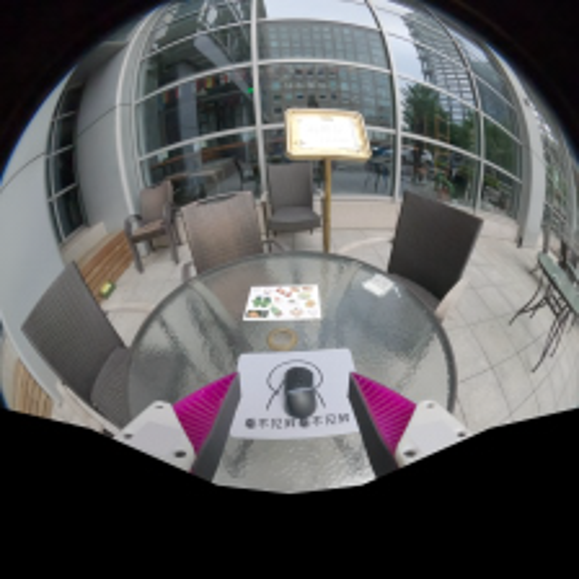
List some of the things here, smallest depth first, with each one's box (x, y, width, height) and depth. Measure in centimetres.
white printed paper: [230, 349, 129, 90]; 40.0 cm
black computer mouse: [284, 367, 31, 52]; 41.4 cm
tape roll: [266, 328, 31, 24]; 55.9 cm
sticker sheet: [243, 284, 78, 37]; 67.7 cm
gold sign stand: [284, 109, 88, 144]; 94.5 cm
brown wicker chair: [388, 191, 95, 130]; 106.0 cm
brown wicker chair: [181, 191, 101, 91]; 141.9 cm
wooden bench: [78, 233, 54, 69]; 220.9 cm
brown wicker chair: [266, 163, 55, 70]; 241.7 cm
brown wicker chair: [124, 181, 54, 90]; 255.9 cm

